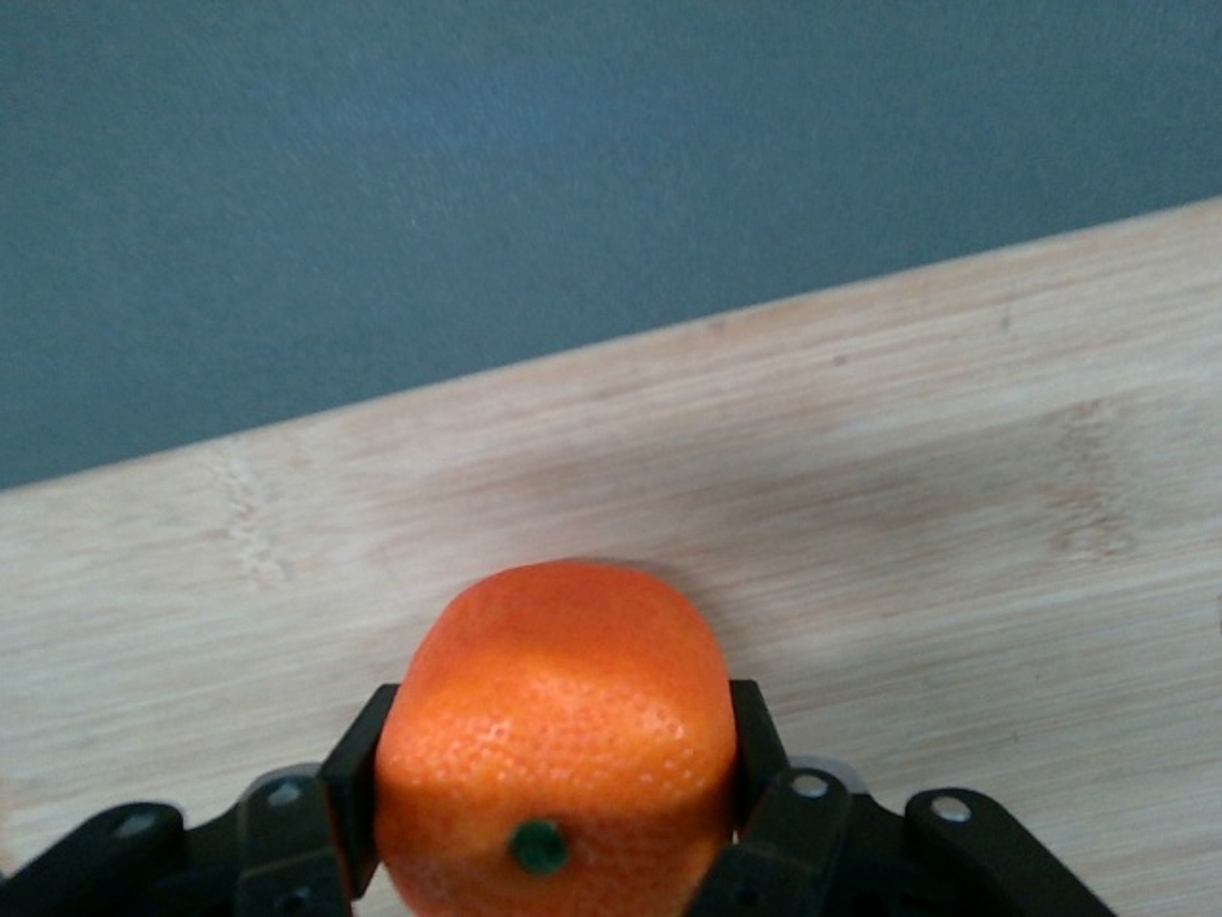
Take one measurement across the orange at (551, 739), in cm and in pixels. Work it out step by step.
Physical size ≈ 5.9 cm
Edge pixels: (380, 739), (734, 739)
Size in pixels = 734 - 380 = 354 px
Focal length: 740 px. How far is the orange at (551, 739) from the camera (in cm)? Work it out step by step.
Depth = focal length · physical size / size in pixels = 740 · 5.9 / 354 = 12.3 cm
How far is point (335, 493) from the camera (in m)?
0.164
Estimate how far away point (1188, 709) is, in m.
0.172
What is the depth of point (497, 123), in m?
0.163
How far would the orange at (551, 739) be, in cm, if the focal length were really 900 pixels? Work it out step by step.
Depth = focal length · physical size / size in pixels = 900 · 5.9 / 354 = 15.0 cm
